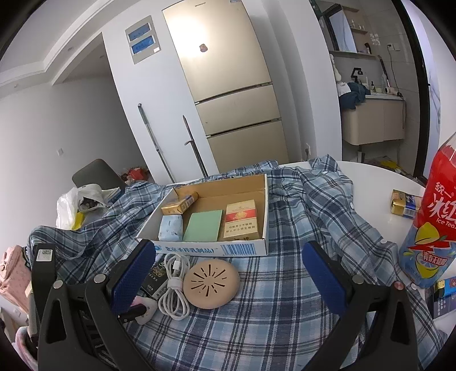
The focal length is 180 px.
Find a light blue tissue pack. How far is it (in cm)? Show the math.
Location: (170, 227)
Edge pixels: (159, 228), (183, 228)
Size in pixels = 183 - 159 = 24 px
True size ≈ 4.6 cm
Depth = focal length × true size / size in pixels = 180 × 4.6 / 24 = 34.5 cm
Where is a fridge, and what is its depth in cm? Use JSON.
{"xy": [228, 86], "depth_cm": 95.5}
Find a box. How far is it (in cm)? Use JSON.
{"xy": [211, 247], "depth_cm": 25.2}
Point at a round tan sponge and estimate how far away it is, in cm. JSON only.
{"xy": [211, 282], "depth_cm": 21.2}
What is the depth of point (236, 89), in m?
0.96
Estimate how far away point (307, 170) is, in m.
0.34
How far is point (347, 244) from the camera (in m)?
0.17
